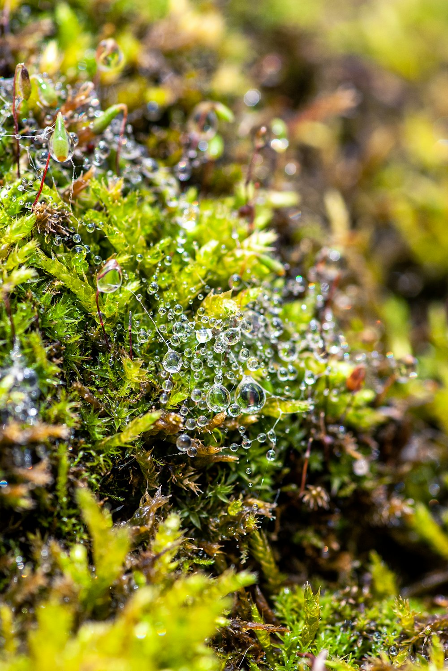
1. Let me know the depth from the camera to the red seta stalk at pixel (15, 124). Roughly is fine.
Maybe 43 mm.
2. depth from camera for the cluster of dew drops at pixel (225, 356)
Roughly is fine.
It's 43 mm away.
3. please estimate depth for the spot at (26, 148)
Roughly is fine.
Depth: 44 mm.
